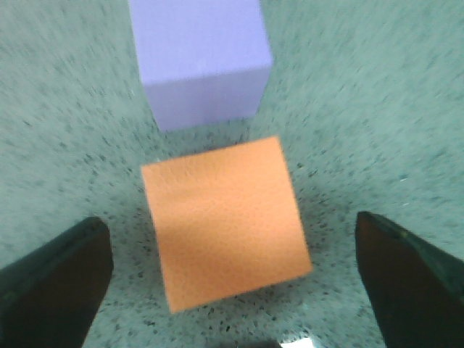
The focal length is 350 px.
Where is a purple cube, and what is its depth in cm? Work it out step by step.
Position in the image: (205, 57)
Edges: (138, 67), (268, 46)
Size in the image = sqrt((268 - 138)**2 + (67 - 46)**2) = 132 px
Actual size ~ 6.0 cm
Depth = focal length * actual size / size in the image = 350 * 6.0 / 132 = 15.9 cm
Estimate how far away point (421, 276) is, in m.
0.07
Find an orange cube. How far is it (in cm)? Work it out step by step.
Position in the image: (222, 203)
Edges: (208, 152), (241, 292)
Size in the image = sqrt((241 - 208)**2 + (292 - 152)**2) = 144 px
Actual size ~ 5.8 cm
Depth = focal length * actual size / size in the image = 350 * 5.8 / 144 = 14.1 cm
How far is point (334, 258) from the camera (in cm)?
20.2
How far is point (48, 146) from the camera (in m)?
0.21
